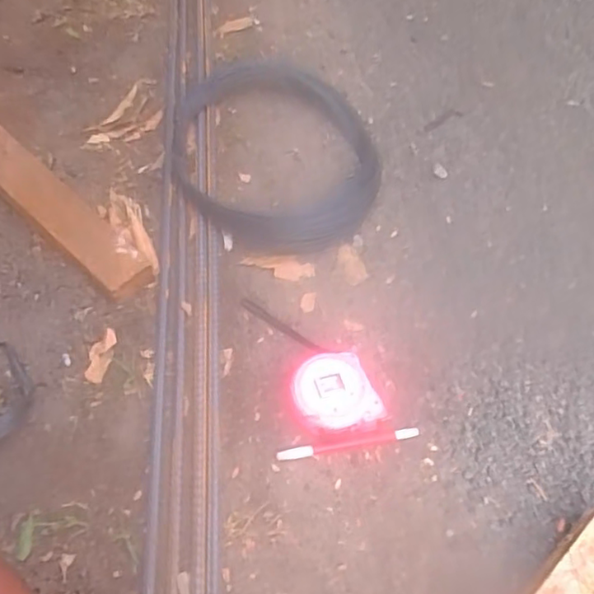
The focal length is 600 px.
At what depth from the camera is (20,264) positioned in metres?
0.69

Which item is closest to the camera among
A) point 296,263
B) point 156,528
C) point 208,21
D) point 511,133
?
point 156,528

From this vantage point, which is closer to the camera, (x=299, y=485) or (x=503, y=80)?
(x=299, y=485)

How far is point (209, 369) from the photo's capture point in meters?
0.65

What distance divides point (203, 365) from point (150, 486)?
13.9cm

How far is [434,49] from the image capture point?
97.5 centimetres

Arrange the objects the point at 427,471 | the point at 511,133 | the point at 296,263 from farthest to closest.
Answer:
the point at 511,133 → the point at 296,263 → the point at 427,471

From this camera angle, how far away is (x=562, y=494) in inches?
23.97

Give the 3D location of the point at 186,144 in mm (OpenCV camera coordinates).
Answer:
(-154, -210, 823)

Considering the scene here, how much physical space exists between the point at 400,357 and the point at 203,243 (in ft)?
0.90

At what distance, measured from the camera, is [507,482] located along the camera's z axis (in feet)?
2.01

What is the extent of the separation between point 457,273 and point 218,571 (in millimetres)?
438

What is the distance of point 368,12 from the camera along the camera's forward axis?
1010 millimetres

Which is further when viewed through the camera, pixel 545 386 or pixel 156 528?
pixel 545 386

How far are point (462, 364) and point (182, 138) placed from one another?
1.562 ft

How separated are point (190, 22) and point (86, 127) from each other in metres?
0.29

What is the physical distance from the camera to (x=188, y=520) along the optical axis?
562 millimetres

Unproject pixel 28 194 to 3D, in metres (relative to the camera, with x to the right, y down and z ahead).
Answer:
(-0.321, -0.122, 0.698)

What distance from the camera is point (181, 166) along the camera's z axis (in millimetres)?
787

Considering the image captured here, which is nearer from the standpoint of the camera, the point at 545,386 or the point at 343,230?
the point at 545,386

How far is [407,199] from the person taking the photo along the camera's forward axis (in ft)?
2.67

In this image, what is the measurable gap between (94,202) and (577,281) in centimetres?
59.9

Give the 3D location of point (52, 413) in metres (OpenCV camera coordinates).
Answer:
(-0.252, 0.119, 0.603)
